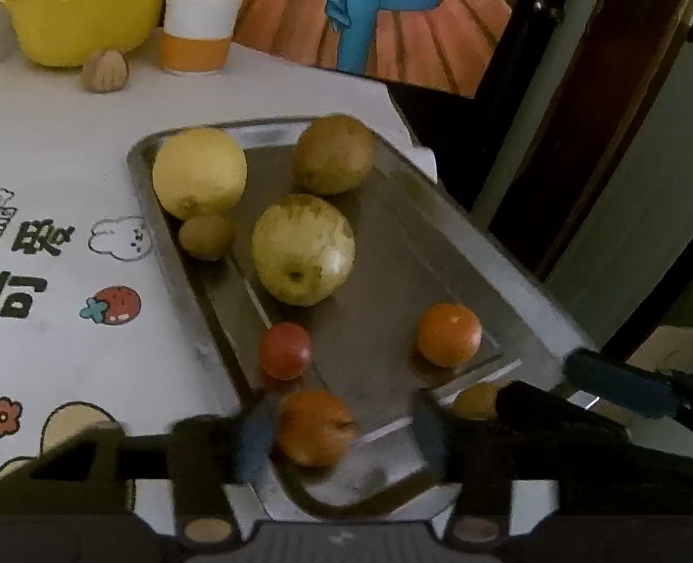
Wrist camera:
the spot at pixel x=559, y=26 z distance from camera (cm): 86.3
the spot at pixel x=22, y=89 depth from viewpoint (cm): 33.6
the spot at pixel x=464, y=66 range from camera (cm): 91.3
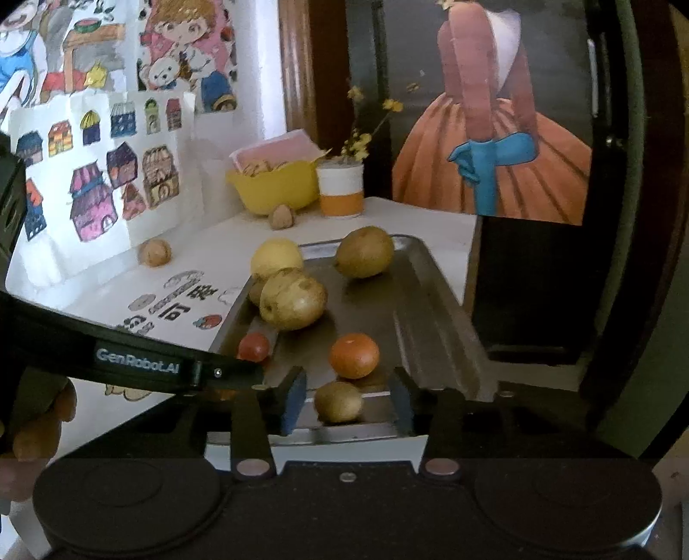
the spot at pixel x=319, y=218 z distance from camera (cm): 57.1
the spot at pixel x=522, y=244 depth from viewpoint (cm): 85.0
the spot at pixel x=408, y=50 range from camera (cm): 65.5
